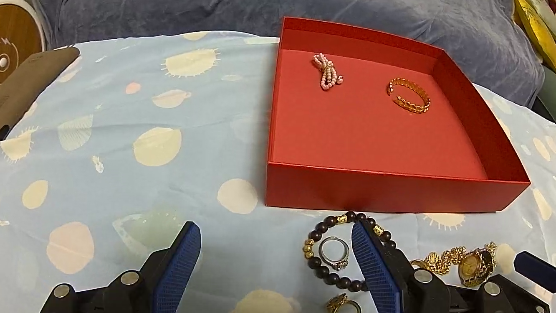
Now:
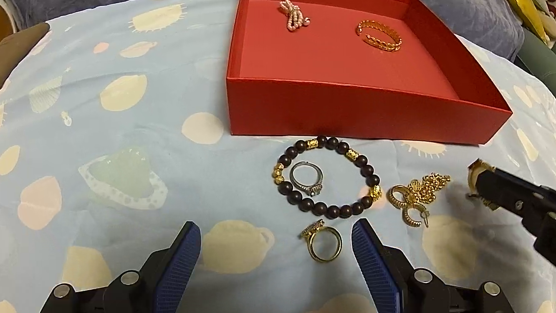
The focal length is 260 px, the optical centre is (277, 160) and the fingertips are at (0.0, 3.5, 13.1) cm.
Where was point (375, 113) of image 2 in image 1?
[402, 192]
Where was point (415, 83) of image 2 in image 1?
[442, 153]
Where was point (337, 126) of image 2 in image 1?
[365, 201]
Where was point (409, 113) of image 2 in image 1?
[434, 193]
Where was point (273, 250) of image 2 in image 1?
out of view
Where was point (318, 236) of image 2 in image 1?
[340, 308]
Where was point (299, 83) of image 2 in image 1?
[334, 170]
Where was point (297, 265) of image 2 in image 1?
out of view
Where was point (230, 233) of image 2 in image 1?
[261, 302]
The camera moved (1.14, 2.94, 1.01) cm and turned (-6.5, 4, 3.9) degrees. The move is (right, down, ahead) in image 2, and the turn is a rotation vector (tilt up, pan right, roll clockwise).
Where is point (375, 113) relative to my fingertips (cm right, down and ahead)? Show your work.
Match in image 1: (402, 192)
Lens distortion: too large to triangulate
Depth by eye ≈ 16.2 cm
Right of the camera ≈ 6.5 cm
Down from the camera ≈ -3.1 cm
From the fingertips = (right, down, depth) - fingertips = (6.5, -3.1, 16.2) - (0.0, 3.5, 13.1) = (6.5, -6.6, 3.1) cm
Is that point where the fingertips would close? no
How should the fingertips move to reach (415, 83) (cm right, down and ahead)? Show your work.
Match in image 1: (442, 153)
Lens distortion: too large to triangulate
Depth by eye ≈ 23.5 cm
Right of the camera ≈ 14.5 cm
Down from the camera ≈ -8.0 cm
From the fingertips = (right, down, depth) - fingertips = (14.5, -8.0, 23.5) - (0.0, 3.5, 13.1) = (14.5, -11.5, 10.4) cm
Is that point where the fingertips would close? no
